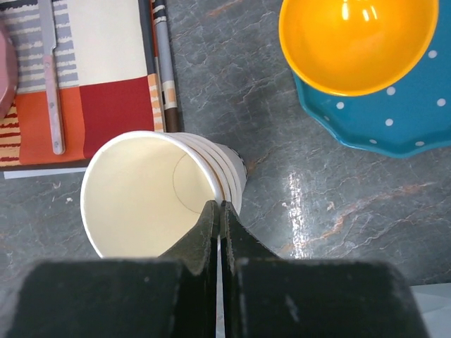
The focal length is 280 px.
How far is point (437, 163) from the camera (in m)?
0.270
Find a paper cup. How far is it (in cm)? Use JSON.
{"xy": [148, 186], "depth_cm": 20.1}
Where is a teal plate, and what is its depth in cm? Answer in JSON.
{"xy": [402, 121], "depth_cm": 26.2}
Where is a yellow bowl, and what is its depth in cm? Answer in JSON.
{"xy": [348, 47], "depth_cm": 24.0}
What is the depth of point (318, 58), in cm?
23.9
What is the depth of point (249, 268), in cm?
3.4
